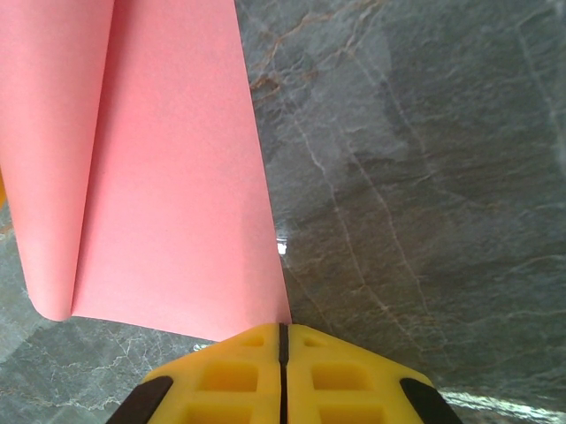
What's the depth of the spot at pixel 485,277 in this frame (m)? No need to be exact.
0.07 metres
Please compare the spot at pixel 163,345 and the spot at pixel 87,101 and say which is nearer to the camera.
The spot at pixel 87,101
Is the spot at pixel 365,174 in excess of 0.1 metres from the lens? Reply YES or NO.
NO
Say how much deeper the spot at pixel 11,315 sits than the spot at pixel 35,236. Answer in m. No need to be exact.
0.06 metres
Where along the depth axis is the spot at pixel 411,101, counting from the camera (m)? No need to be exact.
0.06 metres
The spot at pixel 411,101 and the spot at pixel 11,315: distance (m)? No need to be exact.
0.19 metres
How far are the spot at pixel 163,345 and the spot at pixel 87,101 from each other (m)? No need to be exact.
0.08 metres
